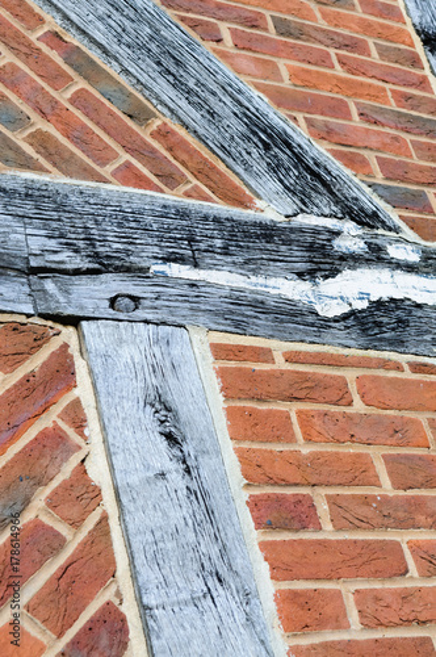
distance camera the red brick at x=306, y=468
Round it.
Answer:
around 5 ft
